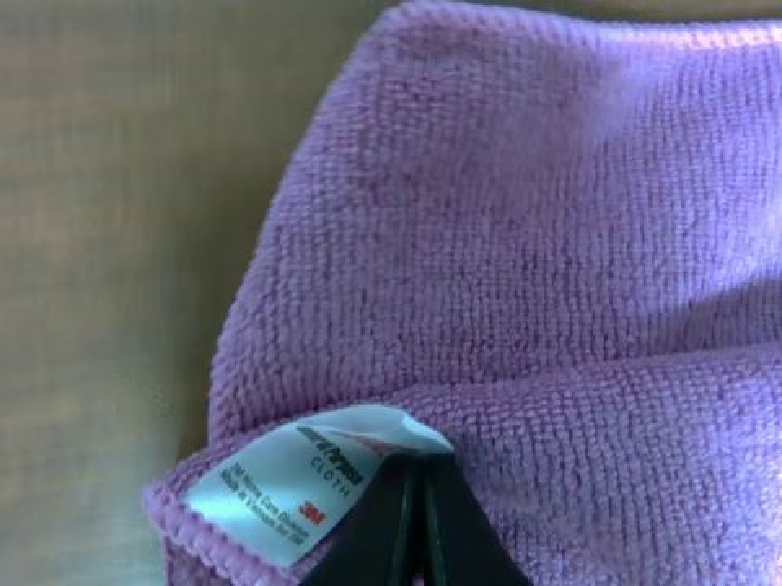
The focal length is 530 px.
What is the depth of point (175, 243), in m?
0.09
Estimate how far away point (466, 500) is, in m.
0.07
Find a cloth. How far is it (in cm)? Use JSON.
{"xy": [593, 262], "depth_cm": 10.2}
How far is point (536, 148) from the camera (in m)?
0.10
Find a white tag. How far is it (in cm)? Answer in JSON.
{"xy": [277, 494], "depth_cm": 8.4}
